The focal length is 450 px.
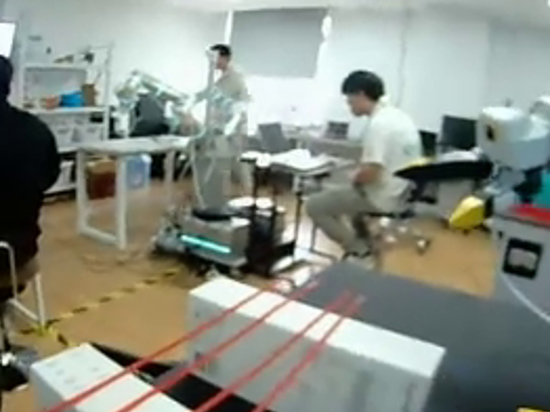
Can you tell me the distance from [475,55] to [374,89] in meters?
2.901

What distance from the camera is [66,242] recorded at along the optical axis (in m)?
3.168

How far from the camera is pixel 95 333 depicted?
1.967 metres

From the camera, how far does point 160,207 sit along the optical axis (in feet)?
14.811

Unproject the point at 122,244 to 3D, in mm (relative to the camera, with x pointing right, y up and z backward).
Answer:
(-1117, -281, -3129)

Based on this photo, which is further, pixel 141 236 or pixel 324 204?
pixel 141 236

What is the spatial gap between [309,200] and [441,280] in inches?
48.78

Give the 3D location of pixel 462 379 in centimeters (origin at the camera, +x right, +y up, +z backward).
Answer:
(25.9, -23.3, -53.6)

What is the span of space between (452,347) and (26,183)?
1394 mm

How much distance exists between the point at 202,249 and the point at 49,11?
3.431 m

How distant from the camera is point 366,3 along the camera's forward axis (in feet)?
16.417

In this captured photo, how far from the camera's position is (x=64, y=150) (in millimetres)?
4159

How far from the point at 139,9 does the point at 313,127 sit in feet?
9.109

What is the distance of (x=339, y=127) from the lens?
5.501 metres

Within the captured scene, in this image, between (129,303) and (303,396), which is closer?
(303,396)

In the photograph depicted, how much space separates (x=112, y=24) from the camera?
4.891 meters

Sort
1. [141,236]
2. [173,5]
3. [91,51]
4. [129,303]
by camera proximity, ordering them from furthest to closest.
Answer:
[173,5] > [91,51] > [141,236] > [129,303]

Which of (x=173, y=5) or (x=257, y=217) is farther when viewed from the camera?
(x=173, y=5)

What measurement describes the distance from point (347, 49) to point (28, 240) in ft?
15.874

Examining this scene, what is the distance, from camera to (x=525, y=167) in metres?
0.484

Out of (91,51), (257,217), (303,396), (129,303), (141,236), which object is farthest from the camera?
(91,51)

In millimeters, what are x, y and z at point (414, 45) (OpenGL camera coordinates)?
(1669, 1923, -4888)

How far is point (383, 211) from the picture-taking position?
2.390m
